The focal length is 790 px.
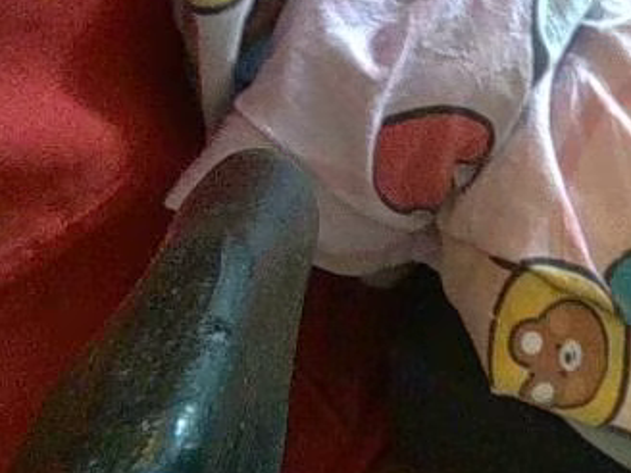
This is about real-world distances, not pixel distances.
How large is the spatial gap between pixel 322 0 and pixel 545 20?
10.2cm

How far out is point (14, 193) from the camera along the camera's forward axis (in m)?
0.275

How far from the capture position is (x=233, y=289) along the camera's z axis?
7.2cm

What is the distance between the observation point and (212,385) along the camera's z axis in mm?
64

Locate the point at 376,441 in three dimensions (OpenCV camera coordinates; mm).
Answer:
(53, 174, 679)

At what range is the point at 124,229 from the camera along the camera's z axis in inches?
13.38

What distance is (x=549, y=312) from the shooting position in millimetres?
327

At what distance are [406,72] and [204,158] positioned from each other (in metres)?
0.089

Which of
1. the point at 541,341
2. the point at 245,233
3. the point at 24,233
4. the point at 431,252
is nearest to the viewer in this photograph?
the point at 245,233

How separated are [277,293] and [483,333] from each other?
275 mm

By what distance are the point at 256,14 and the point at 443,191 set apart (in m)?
0.115

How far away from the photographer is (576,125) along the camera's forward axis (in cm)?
33.8

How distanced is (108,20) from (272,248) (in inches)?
8.98

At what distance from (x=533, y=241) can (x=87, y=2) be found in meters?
0.198

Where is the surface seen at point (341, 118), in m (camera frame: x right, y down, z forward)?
(0.010, -0.048, 0.312)

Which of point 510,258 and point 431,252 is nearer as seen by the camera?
point 510,258

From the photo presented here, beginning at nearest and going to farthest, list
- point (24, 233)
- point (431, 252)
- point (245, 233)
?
point (245, 233) → point (24, 233) → point (431, 252)

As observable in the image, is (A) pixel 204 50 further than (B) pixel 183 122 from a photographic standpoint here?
No

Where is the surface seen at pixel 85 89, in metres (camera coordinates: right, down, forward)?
(-0.082, -0.053, 0.288)

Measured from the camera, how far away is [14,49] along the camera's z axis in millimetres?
247

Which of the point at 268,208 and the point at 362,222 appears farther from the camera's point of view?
the point at 362,222

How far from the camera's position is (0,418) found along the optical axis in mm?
347

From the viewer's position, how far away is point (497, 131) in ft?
1.097
